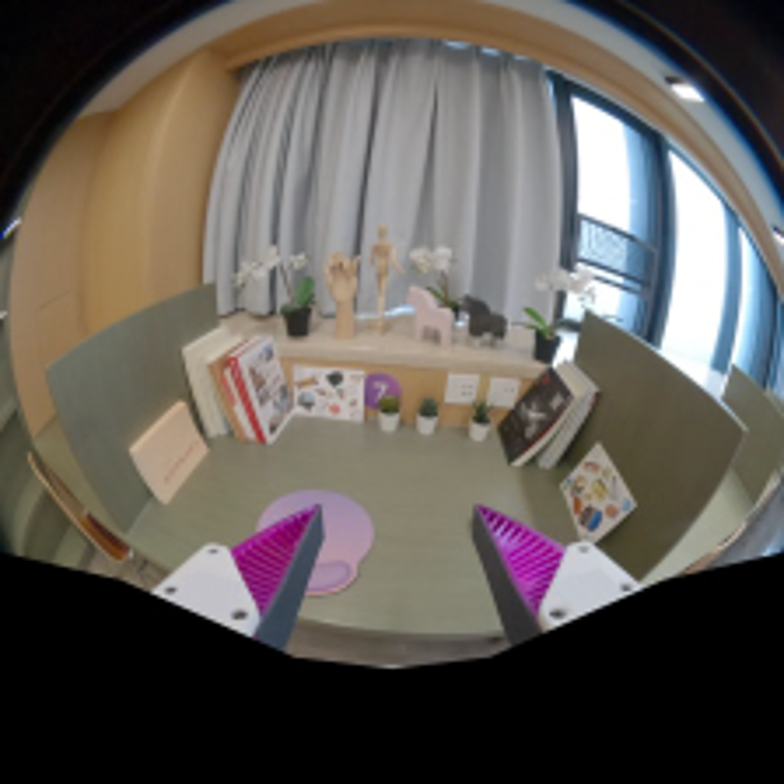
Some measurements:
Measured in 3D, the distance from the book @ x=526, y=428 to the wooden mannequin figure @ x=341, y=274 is 64 cm.
